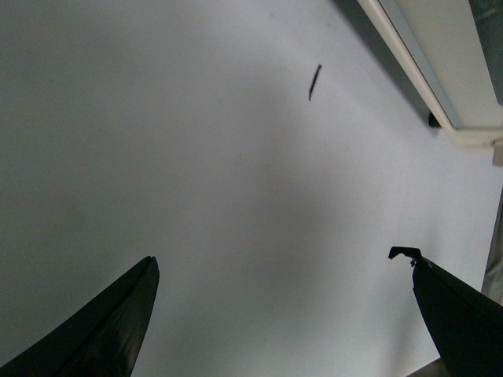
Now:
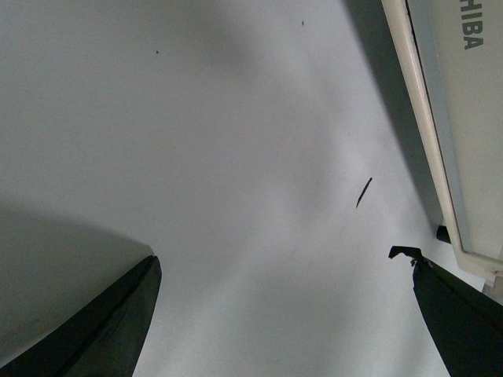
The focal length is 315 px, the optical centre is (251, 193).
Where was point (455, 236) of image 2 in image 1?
[440, 114]
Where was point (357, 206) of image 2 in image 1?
[310, 98]
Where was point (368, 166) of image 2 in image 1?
[312, 53]
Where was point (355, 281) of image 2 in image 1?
[333, 180]
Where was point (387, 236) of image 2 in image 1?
[361, 129]
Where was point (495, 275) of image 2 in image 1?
[494, 146]
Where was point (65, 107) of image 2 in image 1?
out of view
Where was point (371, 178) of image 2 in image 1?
[320, 66]
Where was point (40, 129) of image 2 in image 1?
out of view
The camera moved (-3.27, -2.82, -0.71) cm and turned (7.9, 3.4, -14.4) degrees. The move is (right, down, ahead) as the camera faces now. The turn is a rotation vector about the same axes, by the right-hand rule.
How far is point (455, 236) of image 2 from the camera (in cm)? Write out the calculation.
Match in image 1: (440, 114)
Lens distortion: small
Without the rotation = (440, 114) rotated by (-7.9, -3.4, 14.4) degrees = (421, 205)
Parallax in x = 421 − 455 = -34 px
Pixels from centre = 421 − 251 = 170 px
Depth = (focal length × move right − pixels from centre × move ahead) / parallax = (315 × (-3.27) − 170 × (-0.71)) / (-34) = (-1030.05 − (-120.7)) / (-34) = -909.35 / (-34) = 26.7 cm
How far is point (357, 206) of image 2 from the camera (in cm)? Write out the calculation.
Match in image 1: (310, 98)
Lens distortion: small
Without the rotation = (310, 98) rotated by (-7.9, -3.4, 14.4) degrees = (305, 159)
Parallax in x = 305 − 357 = -52 px
Pixels from centre = 305 − 251 = 54 px
Depth = (focal length × move right − pixels from centre × move ahead) / parallax = (315 × (-3.27) − 54 × (-0.71)) / (-52) = (-1030.05 − (-38.34)) / (-52) = -991.71 / (-52) = 19.1 cm
